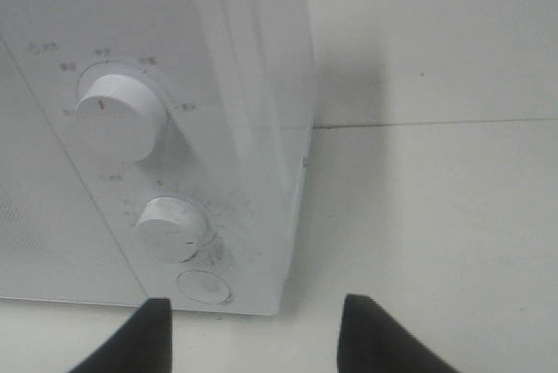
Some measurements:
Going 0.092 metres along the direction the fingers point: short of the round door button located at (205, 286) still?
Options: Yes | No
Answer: Yes
